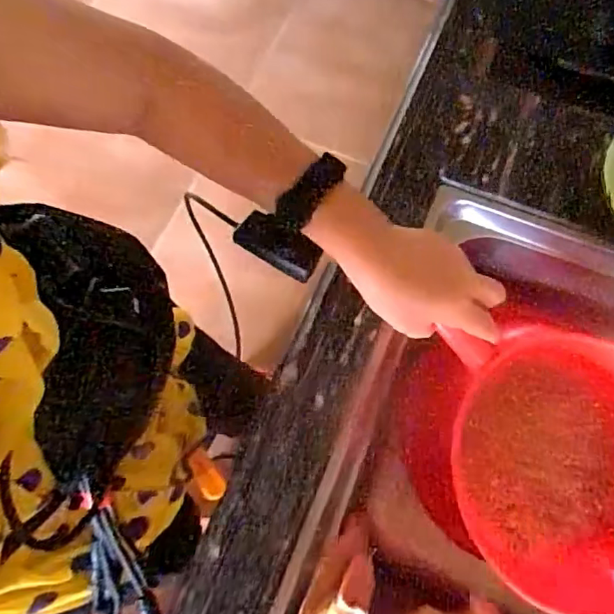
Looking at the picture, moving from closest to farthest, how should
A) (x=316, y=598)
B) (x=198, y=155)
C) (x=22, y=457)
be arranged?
(x=22, y=457) → (x=198, y=155) → (x=316, y=598)

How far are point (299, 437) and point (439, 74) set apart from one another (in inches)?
17.43

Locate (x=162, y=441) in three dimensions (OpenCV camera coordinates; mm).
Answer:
(-110, 102, 503)

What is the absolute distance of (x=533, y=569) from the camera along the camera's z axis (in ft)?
1.64

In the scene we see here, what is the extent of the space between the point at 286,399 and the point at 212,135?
0.28m

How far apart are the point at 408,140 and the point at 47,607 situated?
511 millimetres

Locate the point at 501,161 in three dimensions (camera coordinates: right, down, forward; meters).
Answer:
(0.226, -0.167, 0.572)

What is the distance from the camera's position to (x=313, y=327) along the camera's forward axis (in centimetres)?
57.9

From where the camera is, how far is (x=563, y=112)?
56.9cm

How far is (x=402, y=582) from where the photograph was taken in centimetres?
53.4

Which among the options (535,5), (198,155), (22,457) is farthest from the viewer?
(535,5)

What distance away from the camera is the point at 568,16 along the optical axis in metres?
0.63

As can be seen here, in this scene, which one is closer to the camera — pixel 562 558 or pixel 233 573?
pixel 562 558

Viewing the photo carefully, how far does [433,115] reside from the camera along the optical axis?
0.60m

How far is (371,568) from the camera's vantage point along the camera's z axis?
21.56 inches

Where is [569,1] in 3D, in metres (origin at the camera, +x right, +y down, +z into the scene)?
(0.362, -0.419, 0.623)

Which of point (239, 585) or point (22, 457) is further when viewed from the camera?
point (239, 585)

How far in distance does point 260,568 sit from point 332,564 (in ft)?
0.21

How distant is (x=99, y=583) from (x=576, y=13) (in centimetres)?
79.9

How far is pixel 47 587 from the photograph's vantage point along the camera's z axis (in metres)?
0.46

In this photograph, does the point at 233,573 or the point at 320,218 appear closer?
the point at 320,218

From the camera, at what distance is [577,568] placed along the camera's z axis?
0.48 m

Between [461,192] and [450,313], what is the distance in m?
0.21
